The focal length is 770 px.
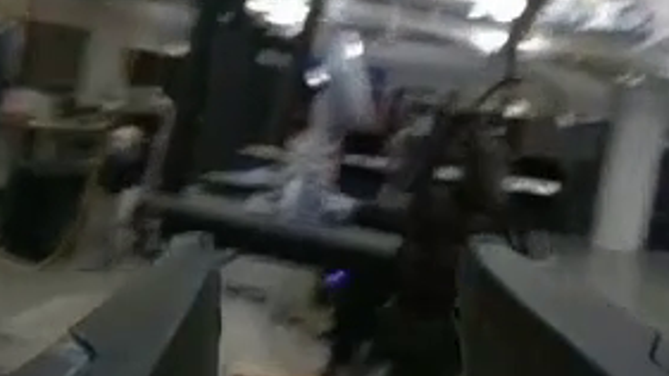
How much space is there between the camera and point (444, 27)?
4.79 metres

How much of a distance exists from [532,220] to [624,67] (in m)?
4.61

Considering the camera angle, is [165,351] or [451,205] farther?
[451,205]

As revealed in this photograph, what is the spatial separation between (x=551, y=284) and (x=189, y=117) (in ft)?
3.96

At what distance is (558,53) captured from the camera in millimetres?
4873

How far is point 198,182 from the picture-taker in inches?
52.66

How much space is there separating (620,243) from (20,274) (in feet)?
11.99

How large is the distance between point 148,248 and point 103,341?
1.25 m

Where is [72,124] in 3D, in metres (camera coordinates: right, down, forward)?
(-1.690, -0.406, 4.833)

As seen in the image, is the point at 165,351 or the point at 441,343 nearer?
the point at 165,351

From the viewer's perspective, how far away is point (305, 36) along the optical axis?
4.456 ft

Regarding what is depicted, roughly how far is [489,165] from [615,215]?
4683mm

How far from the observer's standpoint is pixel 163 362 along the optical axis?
7.0 cm

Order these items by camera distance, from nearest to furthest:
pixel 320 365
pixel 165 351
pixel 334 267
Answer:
pixel 165 351, pixel 320 365, pixel 334 267

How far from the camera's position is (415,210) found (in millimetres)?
657

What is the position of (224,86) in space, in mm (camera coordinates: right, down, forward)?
(-195, -179, 1345)

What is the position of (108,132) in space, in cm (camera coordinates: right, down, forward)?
(-146.0, -36.1, 485.4)

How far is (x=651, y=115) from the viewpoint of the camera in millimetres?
4939

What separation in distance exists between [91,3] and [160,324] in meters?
5.26

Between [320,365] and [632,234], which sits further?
[632,234]

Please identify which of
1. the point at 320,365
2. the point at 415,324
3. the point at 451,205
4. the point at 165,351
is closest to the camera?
the point at 165,351

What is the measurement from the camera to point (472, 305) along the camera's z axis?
9.9cm

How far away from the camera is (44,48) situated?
495.0 centimetres
